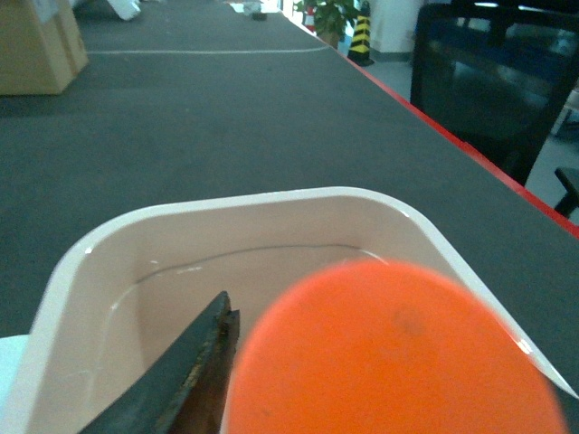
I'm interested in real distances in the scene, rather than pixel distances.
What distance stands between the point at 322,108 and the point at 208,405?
0.82m

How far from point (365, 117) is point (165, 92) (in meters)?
0.47

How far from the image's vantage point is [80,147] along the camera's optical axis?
0.63 metres

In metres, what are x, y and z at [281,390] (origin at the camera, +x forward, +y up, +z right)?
(0.061, -0.028, -0.003)

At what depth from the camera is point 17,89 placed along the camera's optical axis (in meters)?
0.78

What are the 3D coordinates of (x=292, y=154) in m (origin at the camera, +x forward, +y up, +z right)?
(0.656, 0.128, -0.010)

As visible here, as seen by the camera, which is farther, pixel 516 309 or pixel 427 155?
pixel 427 155

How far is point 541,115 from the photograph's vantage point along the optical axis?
1.14 meters

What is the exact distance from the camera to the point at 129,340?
0.831ft

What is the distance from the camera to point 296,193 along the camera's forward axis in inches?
10.54

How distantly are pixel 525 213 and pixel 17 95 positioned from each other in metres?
1.01

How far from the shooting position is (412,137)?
0.74 metres

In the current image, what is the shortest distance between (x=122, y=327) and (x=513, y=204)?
56.5 cm

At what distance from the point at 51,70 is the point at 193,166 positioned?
0.46 metres

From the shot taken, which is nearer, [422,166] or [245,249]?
[245,249]

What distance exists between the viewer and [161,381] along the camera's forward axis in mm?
68

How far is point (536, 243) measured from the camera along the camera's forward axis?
1.615ft

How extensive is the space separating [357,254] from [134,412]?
0.25 meters

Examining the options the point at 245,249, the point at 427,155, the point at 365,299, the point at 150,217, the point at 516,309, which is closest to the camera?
the point at 365,299

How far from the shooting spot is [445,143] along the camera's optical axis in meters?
0.73

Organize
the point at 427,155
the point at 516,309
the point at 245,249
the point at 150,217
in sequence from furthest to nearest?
the point at 427,155
the point at 516,309
the point at 245,249
the point at 150,217

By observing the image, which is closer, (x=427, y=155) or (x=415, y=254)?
(x=415, y=254)

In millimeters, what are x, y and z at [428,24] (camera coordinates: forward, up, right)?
(1137, 627, 406)
